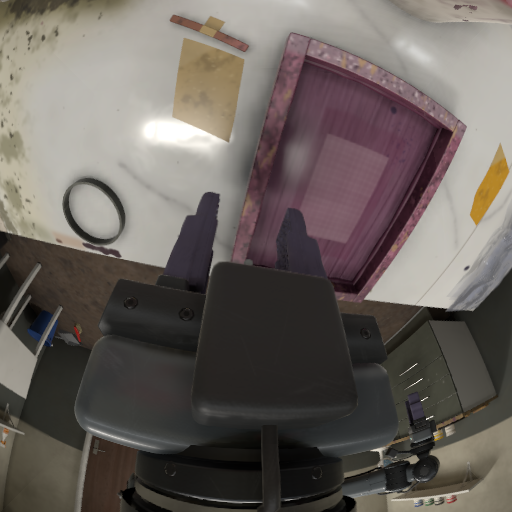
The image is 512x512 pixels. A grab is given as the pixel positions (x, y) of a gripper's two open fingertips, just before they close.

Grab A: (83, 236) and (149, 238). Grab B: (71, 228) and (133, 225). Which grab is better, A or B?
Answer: B

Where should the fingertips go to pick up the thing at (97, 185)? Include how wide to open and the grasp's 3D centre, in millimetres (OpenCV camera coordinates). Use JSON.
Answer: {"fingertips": [[66, 180], [122, 241]], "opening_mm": 90, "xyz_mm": [-165, -45, 202]}

